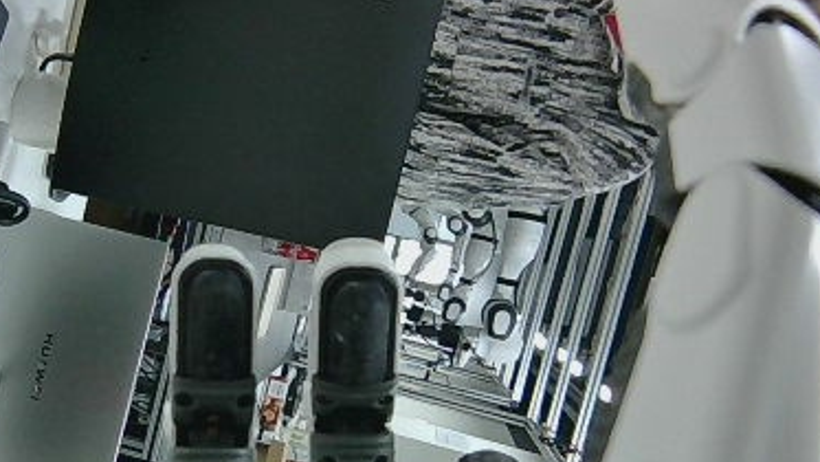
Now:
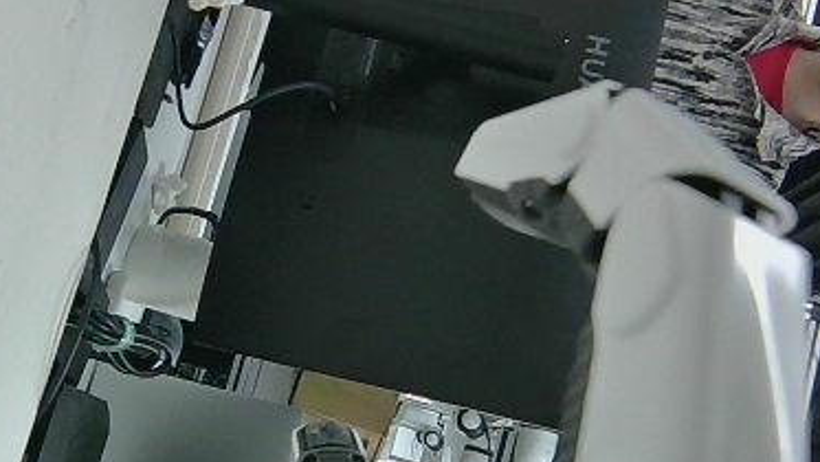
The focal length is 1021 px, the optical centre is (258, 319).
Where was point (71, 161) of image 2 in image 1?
out of view
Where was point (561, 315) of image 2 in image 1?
[368, 154]
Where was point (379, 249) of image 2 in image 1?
[209, 97]
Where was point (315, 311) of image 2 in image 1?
[155, 157]
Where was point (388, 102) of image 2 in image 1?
out of view
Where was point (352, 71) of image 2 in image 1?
out of view
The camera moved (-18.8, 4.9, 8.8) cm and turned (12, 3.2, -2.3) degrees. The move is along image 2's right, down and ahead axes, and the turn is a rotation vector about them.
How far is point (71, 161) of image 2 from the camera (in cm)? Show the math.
Same point in image 1: out of view, so can't triangulate
Depth by eye ≈ 55.3 cm
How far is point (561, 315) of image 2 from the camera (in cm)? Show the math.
Same point in image 1: (368, 154)
Lens distortion: small
With the camera's turn undone = (368, 154) rotated by (-12, -3.2, 2.3) degrees = (312, 373)
Shift in x = 312 - 561 = -249 px
Pixels from centre = 312 - 258 = 54 px
Depth = (focal length × move right - pixels from centre × move ahead) / shift = (1021 × (-18.8) - 54 × 8.8) / (-249) = (-19194.8 - 475.2) / (-249) = -19670 / (-249) = 79.0 cm
